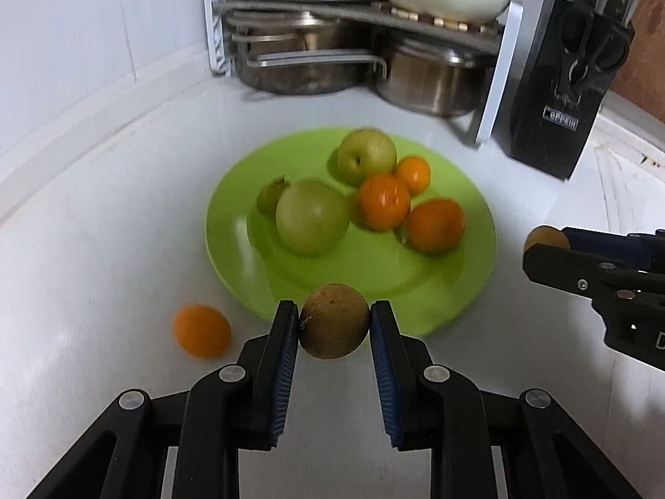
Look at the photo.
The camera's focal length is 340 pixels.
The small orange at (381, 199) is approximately 1.5in in width.
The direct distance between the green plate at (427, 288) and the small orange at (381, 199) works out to 2.7in.
